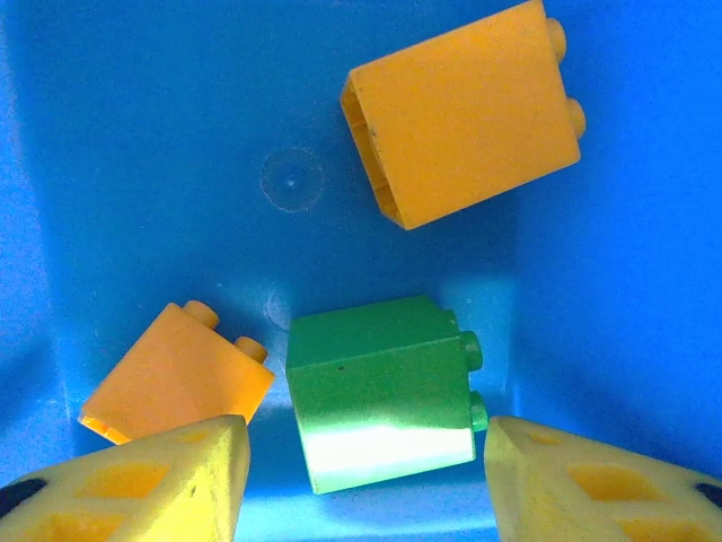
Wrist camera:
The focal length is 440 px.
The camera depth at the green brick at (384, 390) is 94 millimeters.
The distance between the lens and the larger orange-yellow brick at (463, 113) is 84 millimeters.
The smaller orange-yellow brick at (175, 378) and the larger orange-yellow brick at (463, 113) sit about 88 millimeters from each other.
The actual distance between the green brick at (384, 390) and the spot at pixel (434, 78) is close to 63 millimeters.
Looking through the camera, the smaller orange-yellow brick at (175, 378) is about 106 millimeters away.
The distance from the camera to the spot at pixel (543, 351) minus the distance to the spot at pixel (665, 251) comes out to 40 millimeters.
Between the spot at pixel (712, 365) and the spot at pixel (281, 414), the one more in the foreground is the spot at pixel (712, 365).
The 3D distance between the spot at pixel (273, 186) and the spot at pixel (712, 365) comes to 96 millimeters.
